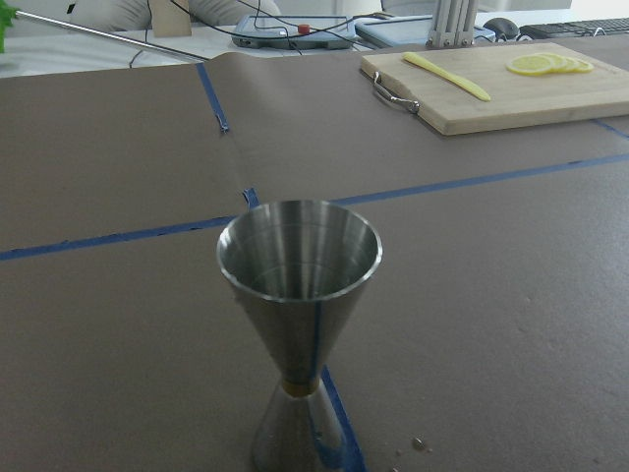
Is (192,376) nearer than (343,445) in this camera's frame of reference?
No

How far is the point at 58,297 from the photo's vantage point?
275 millimetres

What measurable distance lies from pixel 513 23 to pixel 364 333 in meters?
1.277

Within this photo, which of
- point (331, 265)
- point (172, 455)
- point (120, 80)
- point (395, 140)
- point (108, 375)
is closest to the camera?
point (331, 265)

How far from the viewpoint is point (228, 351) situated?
24.5 centimetres

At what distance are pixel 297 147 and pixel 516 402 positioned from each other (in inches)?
11.76

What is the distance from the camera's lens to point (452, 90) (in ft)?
1.719

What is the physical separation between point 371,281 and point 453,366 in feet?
0.243

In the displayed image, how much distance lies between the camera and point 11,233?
1.064 feet

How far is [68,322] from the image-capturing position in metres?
0.259

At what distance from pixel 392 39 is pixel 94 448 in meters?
1.059

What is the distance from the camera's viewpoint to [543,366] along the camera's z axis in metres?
0.241

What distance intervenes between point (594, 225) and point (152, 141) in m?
0.392

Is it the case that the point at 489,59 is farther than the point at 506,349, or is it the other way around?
the point at 489,59

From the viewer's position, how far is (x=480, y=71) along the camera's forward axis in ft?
1.926

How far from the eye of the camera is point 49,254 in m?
0.307

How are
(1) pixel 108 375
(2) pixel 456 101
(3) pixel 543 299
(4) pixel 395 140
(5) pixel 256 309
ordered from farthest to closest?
1. (2) pixel 456 101
2. (4) pixel 395 140
3. (3) pixel 543 299
4. (1) pixel 108 375
5. (5) pixel 256 309

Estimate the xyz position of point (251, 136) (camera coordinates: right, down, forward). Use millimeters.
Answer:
(-64, -102, 457)

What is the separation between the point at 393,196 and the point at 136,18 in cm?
119.8

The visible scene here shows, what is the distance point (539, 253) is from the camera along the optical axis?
318mm

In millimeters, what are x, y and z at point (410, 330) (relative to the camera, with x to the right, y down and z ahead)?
(54, 52, 260)

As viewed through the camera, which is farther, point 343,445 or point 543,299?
point 543,299

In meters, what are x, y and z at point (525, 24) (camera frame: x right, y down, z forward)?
(0.620, -0.633, 1.343)
